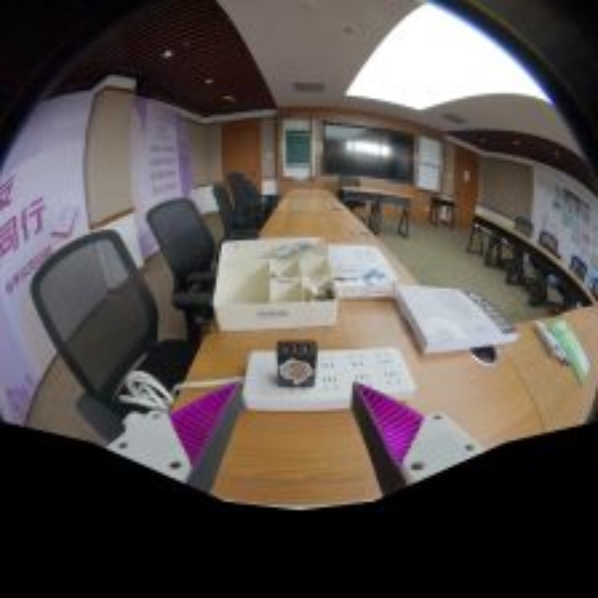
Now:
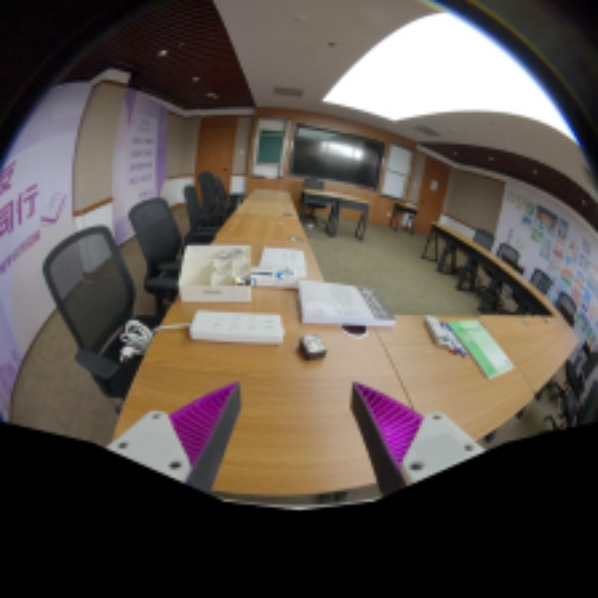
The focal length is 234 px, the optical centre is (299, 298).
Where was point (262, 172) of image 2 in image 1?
[294, 173]
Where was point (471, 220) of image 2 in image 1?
[506, 209]
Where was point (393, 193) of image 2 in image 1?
[429, 186]
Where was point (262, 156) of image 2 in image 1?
[291, 157]
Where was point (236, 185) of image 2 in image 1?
[267, 189]
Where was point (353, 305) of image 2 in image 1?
[475, 318]
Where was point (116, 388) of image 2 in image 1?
hidden
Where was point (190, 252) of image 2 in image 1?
[229, 250]
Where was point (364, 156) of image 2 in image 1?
[395, 149]
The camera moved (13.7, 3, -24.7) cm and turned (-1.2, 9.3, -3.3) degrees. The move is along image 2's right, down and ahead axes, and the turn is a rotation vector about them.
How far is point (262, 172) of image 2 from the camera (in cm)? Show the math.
Same point in image 1: (294, 173)
Lens distortion: too large to triangulate
Estimated depth ~ 475.4 cm
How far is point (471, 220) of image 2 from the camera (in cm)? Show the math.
Same point in image 1: (506, 209)
Lens distortion: too large to triangulate
Estimated depth ~ 466.7 cm
